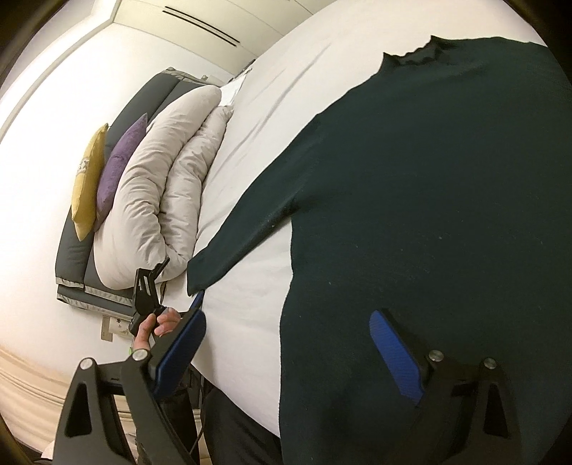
Input: Need the farther of the bed at column 250, row 315 and the dark green sweater at column 429, row 200 from the camera.
[a] the bed
[b] the dark green sweater
Output: [a] the bed
Input: Checking: how far is the purple cushion at column 120, row 161 from my camera right now?
[a] 130.5 in
[b] 72.9 in
[c] 22.7 in
[d] 40.7 in
Output: [c] 22.7 in
Input: Which one is less deep in the scene, pixel column 271, row 329 or pixel column 129, row 241?
[a] pixel column 271, row 329
[b] pixel column 129, row 241
Output: [a] pixel column 271, row 329
Input: Tell me the distance from the camera to pixel column 124, row 162.
[a] 23.3 in
[b] 15.5 in
Output: [a] 23.3 in
Input: Roughly how far is the purple cushion at column 120, row 161 from pixel column 271, row 329 in the actual scene?
[a] 165.9 in
[b] 30.7 in
[c] 53.8 in
[d] 94.5 in
Output: [b] 30.7 in
Input: Range to pixel column 168, row 207?
[a] 23.5 in
[b] 109.0 in
[c] 10.9 in
[d] 50.7 in
Output: [a] 23.5 in
Input: Quick one: depth of pixel column 246, row 72?
[a] 43.9 in
[b] 72.4 in
Output: [a] 43.9 in
Input: Where along the depth axis is pixel column 297, row 262, counting from the camera?
[a] 16.9 in
[b] 10.0 in
Output: [b] 10.0 in
